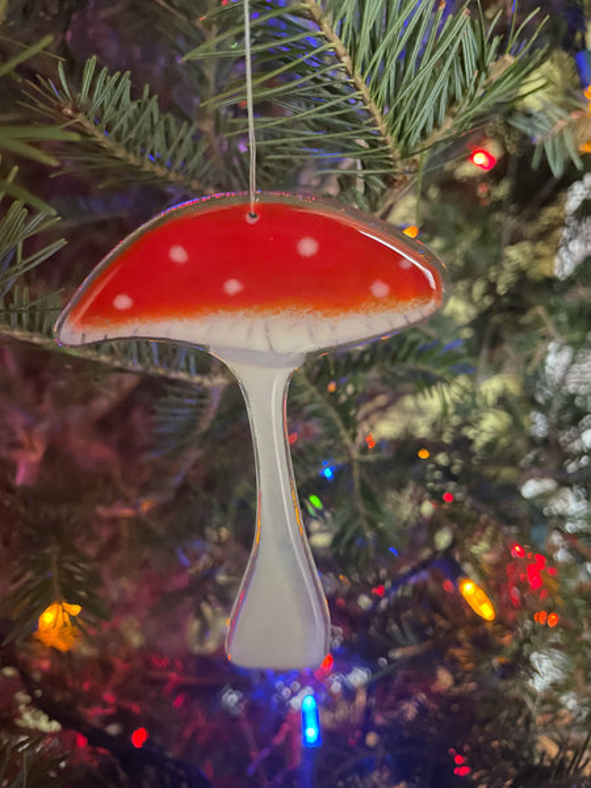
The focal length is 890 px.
Edge to edge, the string light @ (310, 722) spans 0.5 cm.
The object referred to as the white mushroom stem is roughly 6.9 cm long.
From the camera's viewpoint, the closer of the string light @ (310, 722) and the pine branch @ (125, 130) is the pine branch.
The width of the mushroom ornament is 8.3 cm.
